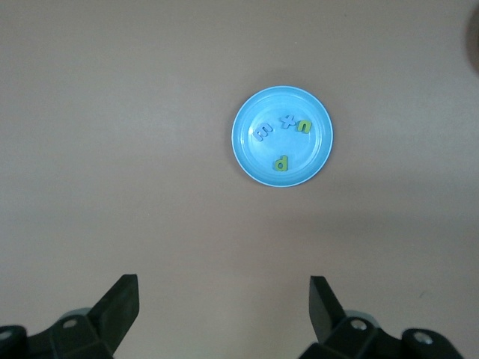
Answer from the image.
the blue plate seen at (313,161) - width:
0.20m.
